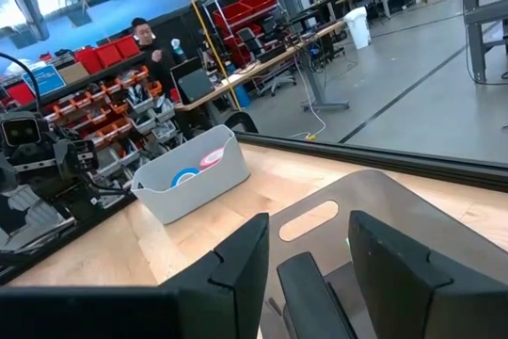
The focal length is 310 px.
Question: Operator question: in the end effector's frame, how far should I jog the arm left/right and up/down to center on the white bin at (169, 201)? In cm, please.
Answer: In the gripper's own frame, pointing the fingers straight at the white bin at (169, 201) calls for a shift of 19.1 cm left and 16.7 cm down.

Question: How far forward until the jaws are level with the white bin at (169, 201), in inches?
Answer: Around 14.0 in to go.

